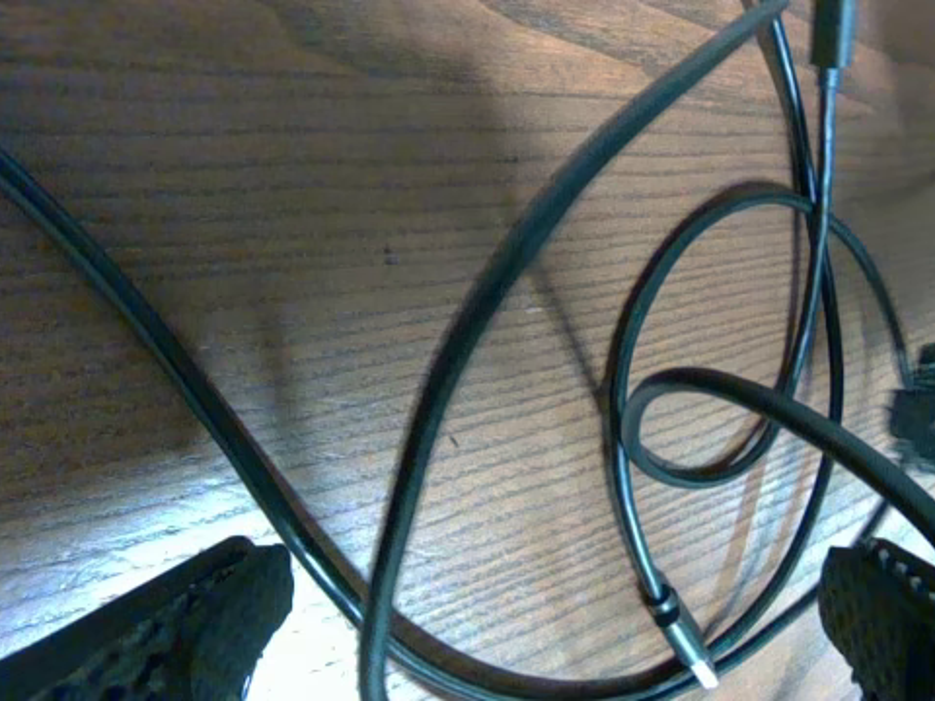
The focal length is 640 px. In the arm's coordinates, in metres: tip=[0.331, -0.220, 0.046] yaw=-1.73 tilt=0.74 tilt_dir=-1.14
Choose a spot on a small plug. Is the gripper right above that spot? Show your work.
Small plug: at (674, 620)
Spot straight below the gripper: (402, 489)
Error right in the picture ≈ 0.084 m
Error up in the picture ≈ -0.053 m
Picture right, in the arm's axes = (cos(yaw), sin(yaw)) = (cos(-1.73), sin(-1.73)) = (-0.159, -0.987)
Picture up, in the arm's axes = (-sin(yaw), cos(yaw)) = (0.987, -0.159)
Move = error right × picture right + error up × picture up = 0.084 × (-0.159, -0.987) + (-0.053) × (0.987, -0.159) = (-0.066, -0.074) m
Goal = tip + move = (0.331, -0.220) + (-0.066, -0.074) = (0.265, -0.294) m
Length of the move = √((-0.066)² + (-0.074)²) = 0.099 m
Lined up (within 0.02 m)? 0.099 ≥ 0.02, so no
